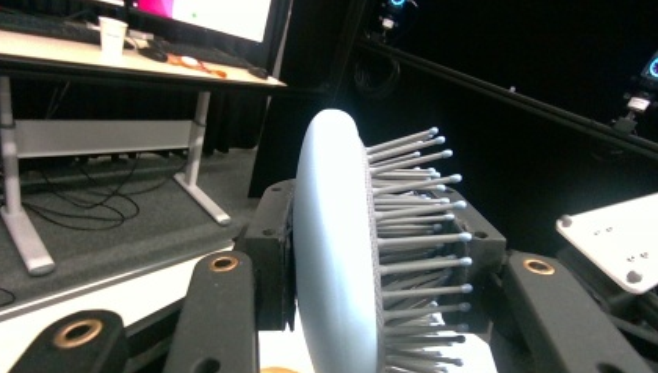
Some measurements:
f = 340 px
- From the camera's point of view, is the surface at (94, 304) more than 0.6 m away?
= No.
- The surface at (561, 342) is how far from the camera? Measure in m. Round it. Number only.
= 0.05
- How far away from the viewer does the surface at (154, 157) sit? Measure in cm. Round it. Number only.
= 202
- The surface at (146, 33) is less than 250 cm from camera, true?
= Yes.
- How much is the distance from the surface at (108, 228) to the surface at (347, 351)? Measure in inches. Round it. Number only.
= 66
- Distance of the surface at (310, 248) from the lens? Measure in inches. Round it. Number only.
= 3
